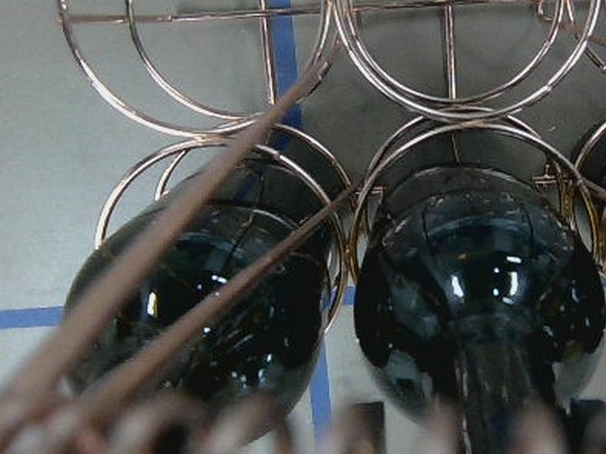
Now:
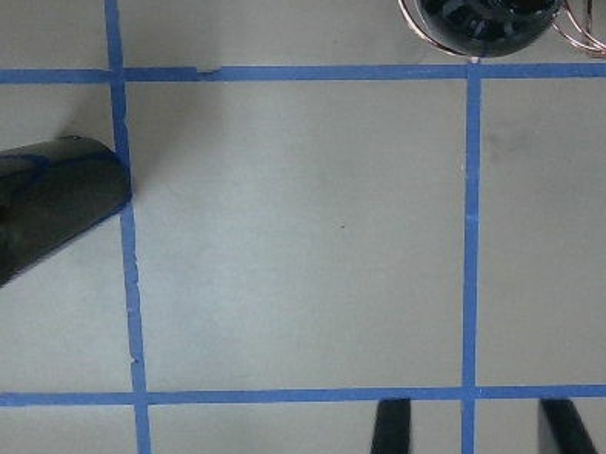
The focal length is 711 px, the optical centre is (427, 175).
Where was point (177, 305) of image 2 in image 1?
out of view
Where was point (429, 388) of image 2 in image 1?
out of view
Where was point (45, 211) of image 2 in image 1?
out of view
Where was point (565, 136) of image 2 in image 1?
hidden
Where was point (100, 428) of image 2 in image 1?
out of view
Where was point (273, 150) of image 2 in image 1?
hidden
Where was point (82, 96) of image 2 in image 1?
out of view
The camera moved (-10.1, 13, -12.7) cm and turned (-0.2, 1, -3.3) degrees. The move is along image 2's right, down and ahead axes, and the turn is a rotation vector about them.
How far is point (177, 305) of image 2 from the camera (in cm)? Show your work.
Match in image 1: out of view, so can't triangulate
Depth by eye ≈ 51.5 cm
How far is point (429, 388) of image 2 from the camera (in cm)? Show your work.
Match in image 1: out of view, so can't triangulate
Depth by eye ≈ 53.1 cm
